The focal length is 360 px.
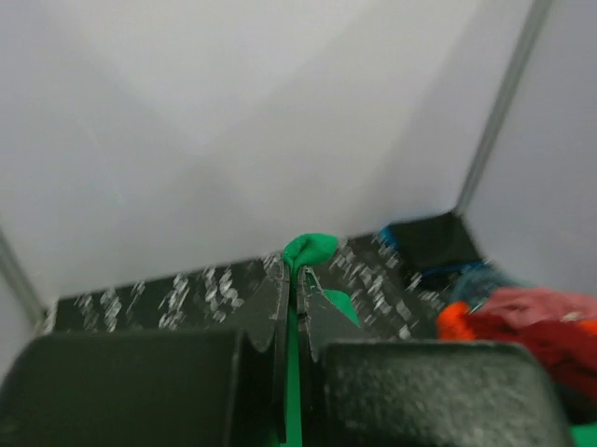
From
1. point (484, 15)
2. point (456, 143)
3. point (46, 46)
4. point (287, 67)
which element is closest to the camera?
point (46, 46)

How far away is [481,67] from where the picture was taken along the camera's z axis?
0.882 m

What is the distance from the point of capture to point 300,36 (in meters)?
0.680

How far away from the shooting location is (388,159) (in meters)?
0.950

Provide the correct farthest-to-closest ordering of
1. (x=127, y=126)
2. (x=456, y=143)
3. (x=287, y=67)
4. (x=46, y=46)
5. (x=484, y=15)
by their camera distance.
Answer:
(x=456, y=143)
(x=484, y=15)
(x=287, y=67)
(x=127, y=126)
(x=46, y=46)

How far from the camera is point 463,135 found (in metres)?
0.999

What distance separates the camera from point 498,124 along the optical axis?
3.236 ft

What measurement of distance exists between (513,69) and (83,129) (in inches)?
38.77

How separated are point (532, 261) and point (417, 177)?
38.2cm

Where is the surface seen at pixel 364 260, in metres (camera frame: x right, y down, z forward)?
(0.177, 0.092, 1.002)

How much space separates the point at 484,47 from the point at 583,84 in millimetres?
224

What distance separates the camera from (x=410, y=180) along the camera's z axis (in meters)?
1.030

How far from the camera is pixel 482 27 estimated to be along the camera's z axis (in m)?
0.817

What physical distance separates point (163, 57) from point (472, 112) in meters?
0.772

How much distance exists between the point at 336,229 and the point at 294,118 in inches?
14.66

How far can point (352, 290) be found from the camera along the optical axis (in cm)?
90.9

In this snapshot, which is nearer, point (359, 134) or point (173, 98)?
point (173, 98)

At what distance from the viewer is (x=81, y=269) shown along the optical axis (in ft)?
2.638

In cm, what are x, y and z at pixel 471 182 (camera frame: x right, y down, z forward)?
(52.3, -13.4, 110.4)

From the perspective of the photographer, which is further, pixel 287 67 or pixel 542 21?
pixel 542 21

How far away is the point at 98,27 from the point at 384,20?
52.1 centimetres

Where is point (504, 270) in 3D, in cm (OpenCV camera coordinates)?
(59.3, 12.7, 104.9)

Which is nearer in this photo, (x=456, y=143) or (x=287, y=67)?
(x=287, y=67)
